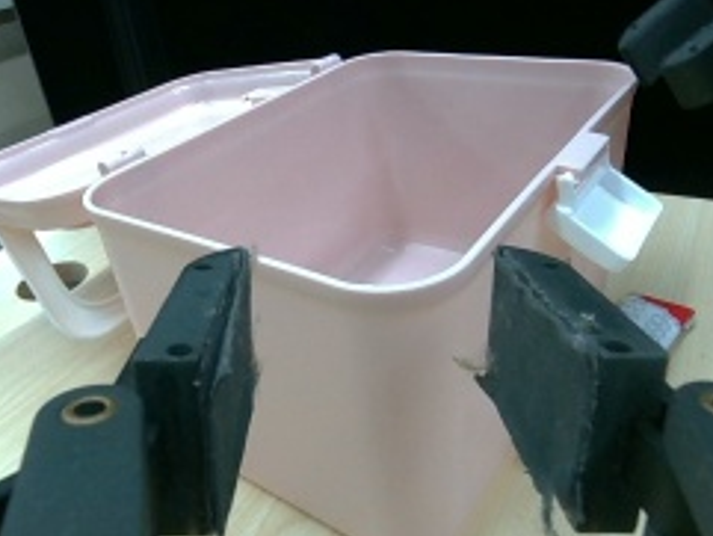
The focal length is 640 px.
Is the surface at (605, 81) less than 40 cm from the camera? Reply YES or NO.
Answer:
YES
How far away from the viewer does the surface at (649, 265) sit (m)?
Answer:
Its depth is about 0.390 m.
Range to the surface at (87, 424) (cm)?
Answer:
Approximately 6.4 cm.
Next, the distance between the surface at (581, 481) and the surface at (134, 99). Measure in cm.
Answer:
I'd say 42.8 cm.
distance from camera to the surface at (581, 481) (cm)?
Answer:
It's 7.7 cm away.
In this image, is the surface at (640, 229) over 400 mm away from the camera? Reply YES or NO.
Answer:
NO
